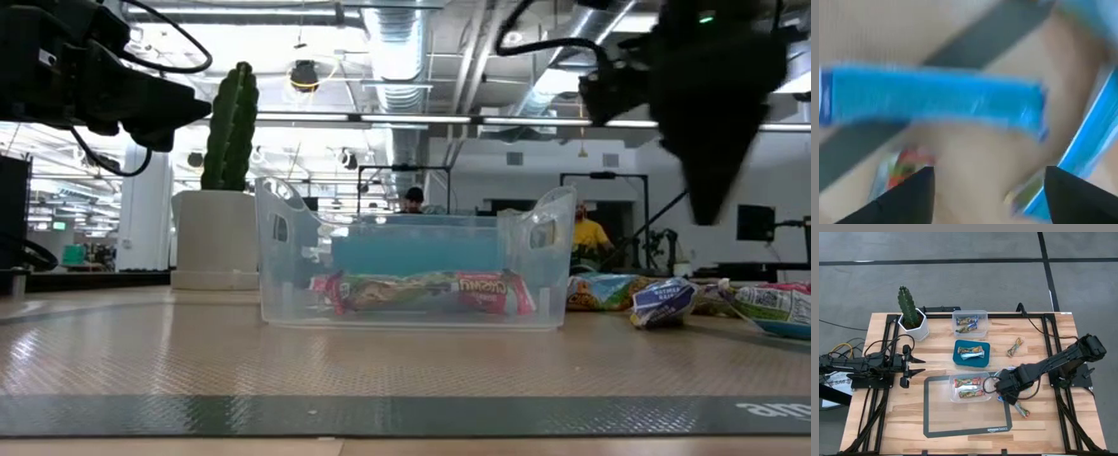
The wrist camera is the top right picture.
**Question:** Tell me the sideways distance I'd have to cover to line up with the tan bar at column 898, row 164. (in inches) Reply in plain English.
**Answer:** 2.0 in left, approximately.

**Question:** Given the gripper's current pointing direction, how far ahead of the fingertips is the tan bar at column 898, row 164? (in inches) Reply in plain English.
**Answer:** Approximately 1.8 in.

